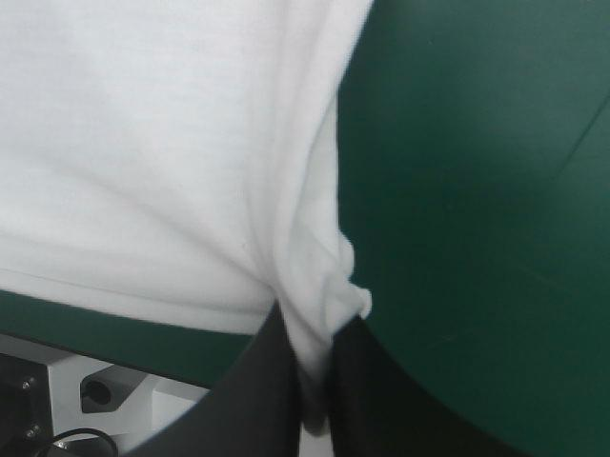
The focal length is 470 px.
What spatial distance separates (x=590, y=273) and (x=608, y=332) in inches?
0.90

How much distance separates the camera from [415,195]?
157 millimetres

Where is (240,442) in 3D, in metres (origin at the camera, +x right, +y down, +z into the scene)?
(-0.008, 0.031, 0.062)

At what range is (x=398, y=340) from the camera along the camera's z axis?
177 millimetres

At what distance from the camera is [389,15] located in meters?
0.142

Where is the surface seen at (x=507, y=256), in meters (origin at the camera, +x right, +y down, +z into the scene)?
(0.068, 0.017, 0.157)

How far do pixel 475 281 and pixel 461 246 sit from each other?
1.4 cm

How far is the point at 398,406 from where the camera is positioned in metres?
0.072

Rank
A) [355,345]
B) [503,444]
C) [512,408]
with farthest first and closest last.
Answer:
[512,408] → [355,345] → [503,444]

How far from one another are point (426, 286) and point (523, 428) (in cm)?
6.8

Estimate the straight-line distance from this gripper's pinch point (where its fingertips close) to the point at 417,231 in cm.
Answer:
5.9

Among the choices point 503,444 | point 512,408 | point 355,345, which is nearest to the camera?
point 503,444

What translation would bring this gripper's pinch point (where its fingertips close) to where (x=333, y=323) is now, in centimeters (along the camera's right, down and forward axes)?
(0.5, -0.7, -2.1)

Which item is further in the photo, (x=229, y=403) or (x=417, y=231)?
(x=417, y=231)

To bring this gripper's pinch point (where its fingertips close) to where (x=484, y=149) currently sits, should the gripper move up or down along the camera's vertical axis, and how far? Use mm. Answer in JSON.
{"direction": "up", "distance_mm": 50}

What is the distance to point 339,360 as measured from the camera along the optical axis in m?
0.088

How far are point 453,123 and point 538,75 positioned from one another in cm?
2.7

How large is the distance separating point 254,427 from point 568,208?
125mm

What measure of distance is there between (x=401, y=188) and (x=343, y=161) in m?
0.022

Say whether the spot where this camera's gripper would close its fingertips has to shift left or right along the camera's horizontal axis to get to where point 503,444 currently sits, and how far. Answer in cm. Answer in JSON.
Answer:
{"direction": "right", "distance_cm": 2.5}

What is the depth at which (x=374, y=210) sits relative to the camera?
6.39 inches

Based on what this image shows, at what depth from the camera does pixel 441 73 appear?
144 millimetres

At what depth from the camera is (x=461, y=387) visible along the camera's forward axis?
17.7 centimetres

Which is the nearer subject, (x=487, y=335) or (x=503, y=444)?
(x=503, y=444)

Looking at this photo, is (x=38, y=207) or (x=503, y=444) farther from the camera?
(x=38, y=207)

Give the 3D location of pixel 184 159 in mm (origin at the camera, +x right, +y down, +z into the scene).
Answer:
(-40, -16, 156)

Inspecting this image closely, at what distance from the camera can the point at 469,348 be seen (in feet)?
0.562
